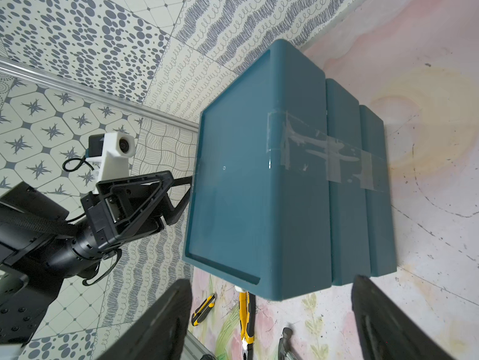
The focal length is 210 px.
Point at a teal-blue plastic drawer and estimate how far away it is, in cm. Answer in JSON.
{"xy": [258, 237], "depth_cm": 16.4}
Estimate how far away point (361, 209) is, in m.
0.230
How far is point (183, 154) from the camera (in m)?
0.891
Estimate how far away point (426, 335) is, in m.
0.065
